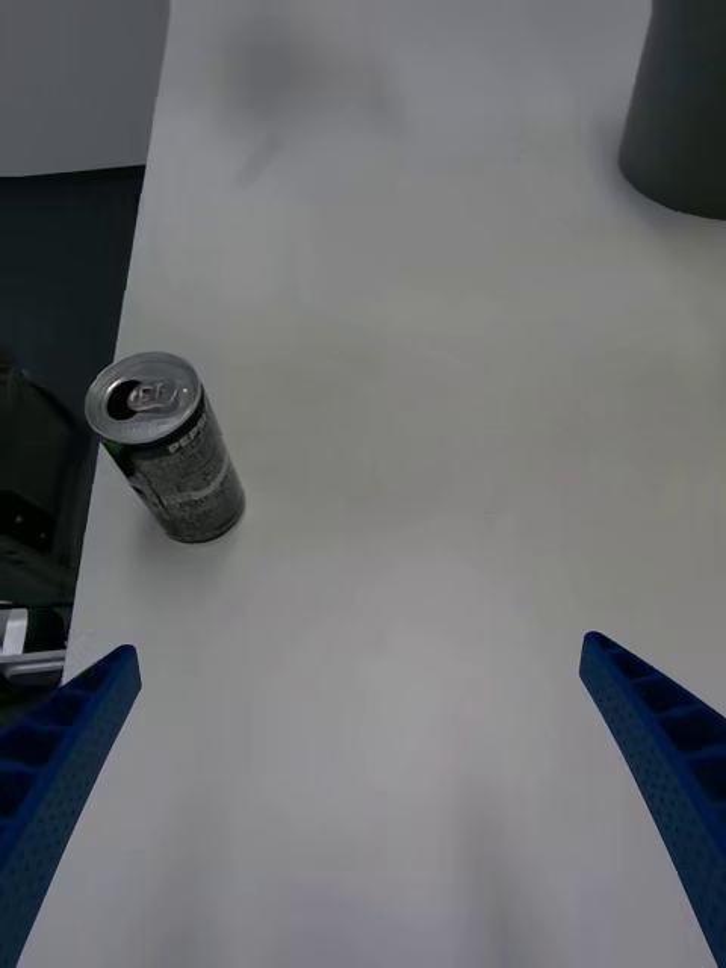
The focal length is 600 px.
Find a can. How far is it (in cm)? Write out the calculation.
Position in the image: (162, 449)
Edge pixels: (122, 472), (218, 424)
Size in pixels = √((218 - 122)² + (472 - 424)²) = 107 px
True size ≈ 4.9 cm
Depth = focal length × true size / size in pixels = 600 × 4.9 / 107 = 27.5 cm
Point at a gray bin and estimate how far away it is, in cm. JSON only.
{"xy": [681, 105], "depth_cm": 43.6}
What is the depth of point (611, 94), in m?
0.582
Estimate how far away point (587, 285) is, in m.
0.441
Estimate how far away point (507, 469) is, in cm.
35.9
